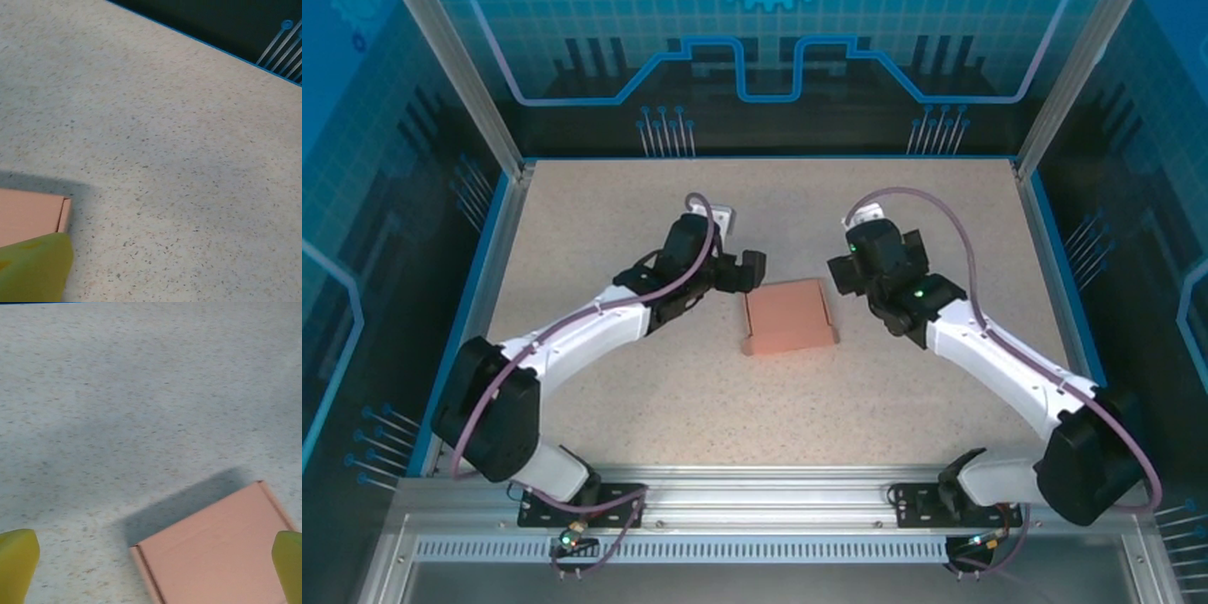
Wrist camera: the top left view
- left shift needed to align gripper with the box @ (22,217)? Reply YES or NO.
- YES
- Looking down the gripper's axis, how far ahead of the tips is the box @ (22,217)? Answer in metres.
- around 0.098m
